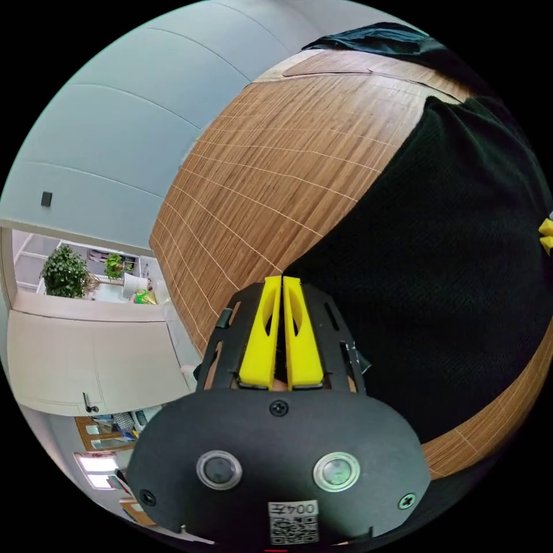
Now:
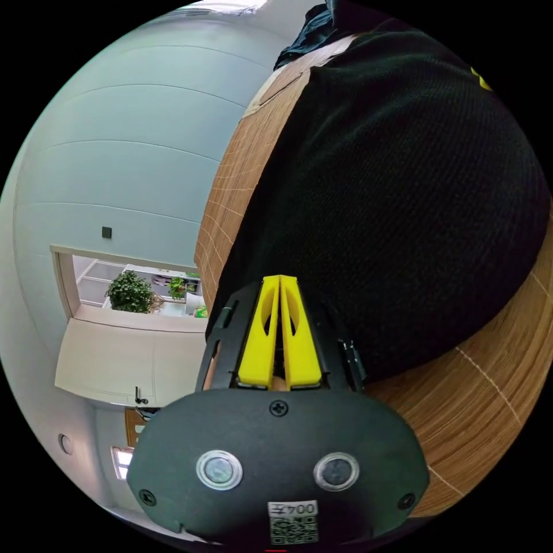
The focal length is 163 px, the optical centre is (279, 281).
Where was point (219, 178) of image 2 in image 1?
[206, 143]
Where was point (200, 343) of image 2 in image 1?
[142, 335]
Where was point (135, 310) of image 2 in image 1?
[70, 294]
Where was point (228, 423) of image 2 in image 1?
on the gripper
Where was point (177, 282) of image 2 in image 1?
[115, 260]
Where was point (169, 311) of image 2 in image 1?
[105, 295]
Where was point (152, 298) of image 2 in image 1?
[88, 279]
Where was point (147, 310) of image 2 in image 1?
[81, 294]
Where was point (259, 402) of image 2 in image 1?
on the gripper
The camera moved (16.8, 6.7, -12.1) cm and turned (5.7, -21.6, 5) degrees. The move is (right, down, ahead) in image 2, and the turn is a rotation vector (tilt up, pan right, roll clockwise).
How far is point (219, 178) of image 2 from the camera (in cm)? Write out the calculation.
Match in image 1: (206, 143)
Lens distortion: too large to triangulate
Depth by eye ≈ 66.1 cm
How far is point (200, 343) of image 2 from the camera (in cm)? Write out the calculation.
Match in image 1: (142, 335)
Lens distortion: too large to triangulate
Depth by eye ≈ 195.2 cm
